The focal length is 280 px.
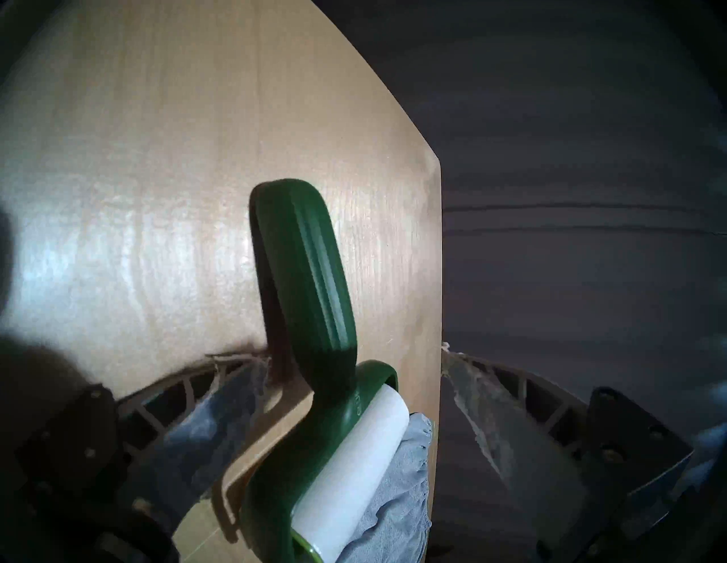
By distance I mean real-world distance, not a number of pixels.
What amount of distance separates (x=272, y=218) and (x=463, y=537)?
5.933 feet

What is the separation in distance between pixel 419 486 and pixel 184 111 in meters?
0.463

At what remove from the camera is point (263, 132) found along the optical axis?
114 millimetres

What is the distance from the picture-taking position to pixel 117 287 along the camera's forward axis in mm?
67

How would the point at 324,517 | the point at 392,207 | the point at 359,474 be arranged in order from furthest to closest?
the point at 392,207
the point at 359,474
the point at 324,517

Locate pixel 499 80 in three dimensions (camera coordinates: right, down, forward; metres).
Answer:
(0.521, -0.744, 0.904)

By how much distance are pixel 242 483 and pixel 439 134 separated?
1193mm

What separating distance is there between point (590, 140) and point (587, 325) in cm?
67.0

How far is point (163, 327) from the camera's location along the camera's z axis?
0.080 metres

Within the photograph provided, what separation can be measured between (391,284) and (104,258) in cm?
22.2

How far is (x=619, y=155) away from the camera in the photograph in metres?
0.778

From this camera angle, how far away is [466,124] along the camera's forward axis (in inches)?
38.80

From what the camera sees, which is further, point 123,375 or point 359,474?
point 359,474

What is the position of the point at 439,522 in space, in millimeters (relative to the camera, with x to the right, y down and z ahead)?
(411, 1244, 1219)

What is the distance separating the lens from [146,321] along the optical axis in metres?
0.075

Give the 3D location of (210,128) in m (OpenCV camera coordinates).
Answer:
(-0.053, -0.054, 0.091)

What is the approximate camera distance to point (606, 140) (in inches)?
31.06

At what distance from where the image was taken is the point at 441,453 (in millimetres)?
1191

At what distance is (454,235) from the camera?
1.071 metres

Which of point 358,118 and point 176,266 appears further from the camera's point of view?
point 358,118

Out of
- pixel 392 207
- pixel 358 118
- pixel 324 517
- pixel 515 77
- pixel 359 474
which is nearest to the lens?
pixel 324 517

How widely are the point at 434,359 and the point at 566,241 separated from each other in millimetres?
811

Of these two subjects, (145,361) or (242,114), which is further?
(242,114)
